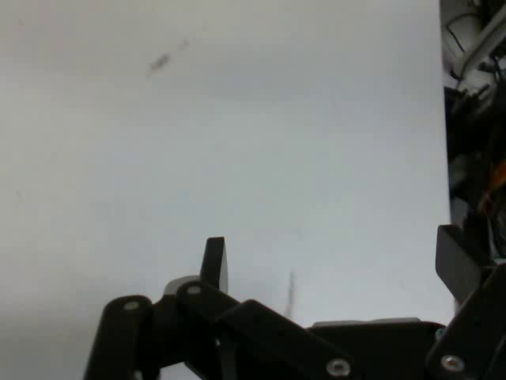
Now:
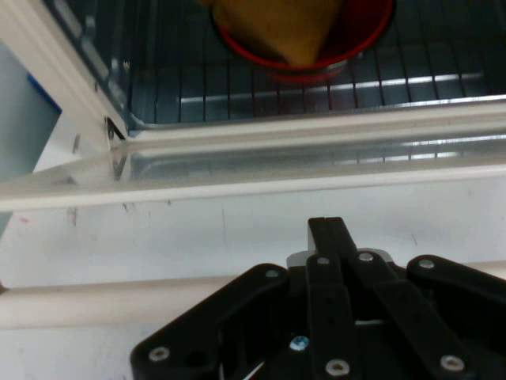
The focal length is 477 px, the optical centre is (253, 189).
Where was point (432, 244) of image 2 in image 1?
out of view
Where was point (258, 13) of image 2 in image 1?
out of view
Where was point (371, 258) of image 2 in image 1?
on the gripper
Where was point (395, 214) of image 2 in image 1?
out of view
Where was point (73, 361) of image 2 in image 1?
out of view
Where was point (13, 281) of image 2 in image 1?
out of view
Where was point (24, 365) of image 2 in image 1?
out of view
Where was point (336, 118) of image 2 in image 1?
out of view
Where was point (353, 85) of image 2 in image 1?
out of view
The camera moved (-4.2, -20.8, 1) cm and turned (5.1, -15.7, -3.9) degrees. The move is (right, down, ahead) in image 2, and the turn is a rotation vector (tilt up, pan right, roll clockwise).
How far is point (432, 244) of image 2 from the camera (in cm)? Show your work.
Match in image 1: out of view, so can't triangulate
Depth ~ 42.9 cm
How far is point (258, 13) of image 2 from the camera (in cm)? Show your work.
Match in image 1: out of view, so can't triangulate
Depth ~ 40.6 cm
